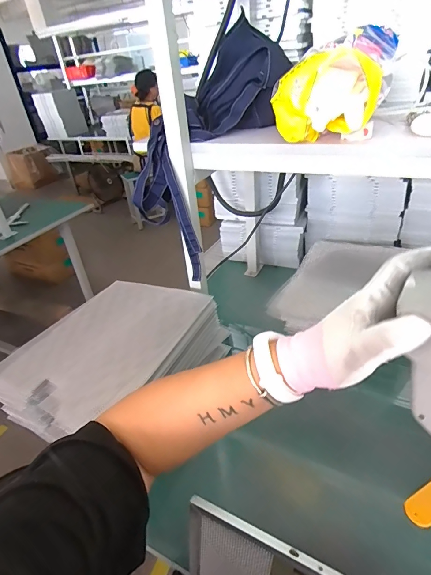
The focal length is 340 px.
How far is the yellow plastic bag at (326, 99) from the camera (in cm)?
49.3
